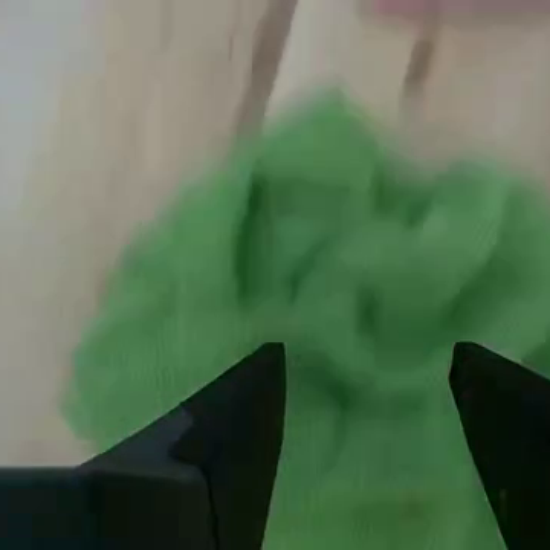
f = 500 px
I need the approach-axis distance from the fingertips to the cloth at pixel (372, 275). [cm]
about 6.9 cm
